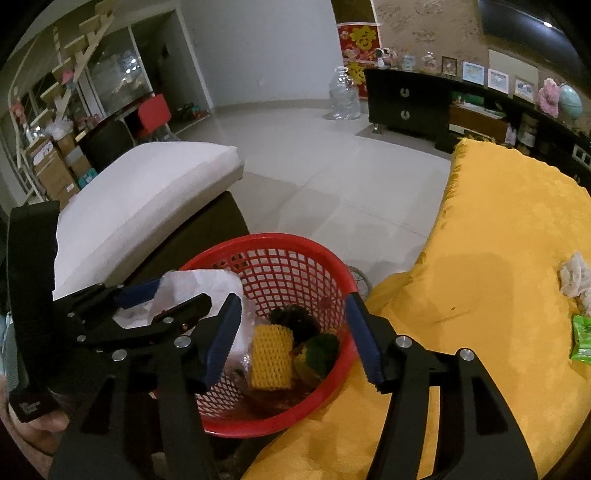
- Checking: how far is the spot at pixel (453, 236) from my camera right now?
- 20.1 centimeters
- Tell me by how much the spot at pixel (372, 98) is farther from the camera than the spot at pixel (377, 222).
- 31.8 centimeters
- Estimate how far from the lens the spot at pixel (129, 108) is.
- 168.2 centimeters
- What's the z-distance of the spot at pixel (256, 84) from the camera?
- 215.2 centimeters
